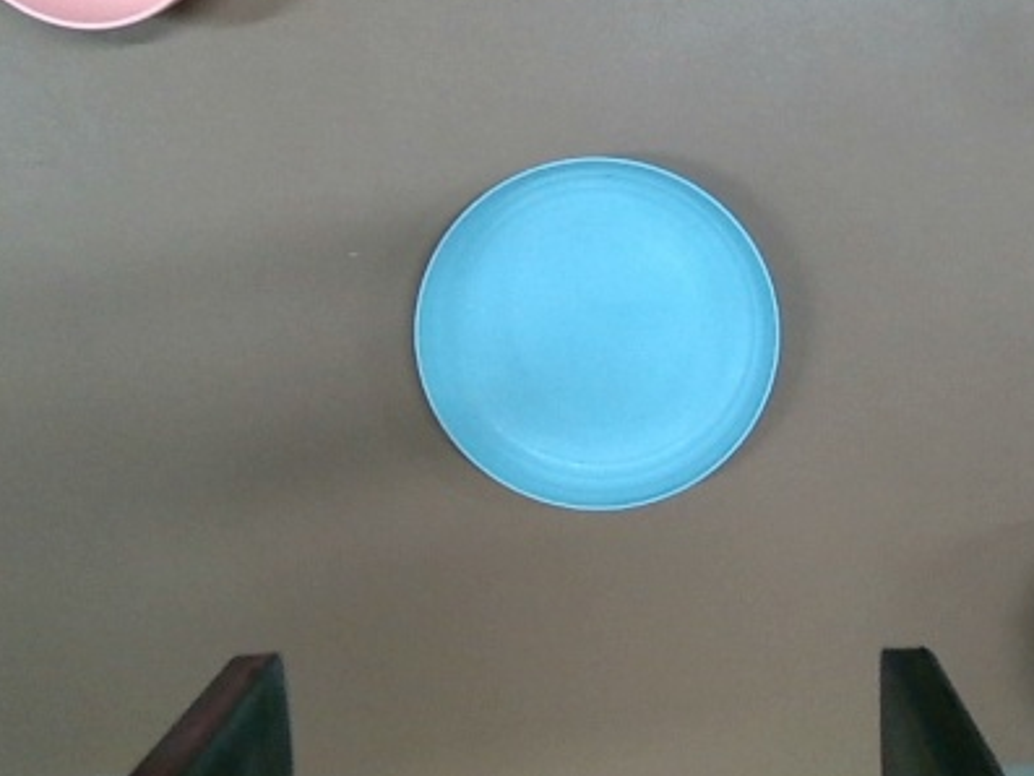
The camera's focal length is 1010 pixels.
Does the blue plate fit in 10 cm of space side to side? (yes/no)
No.
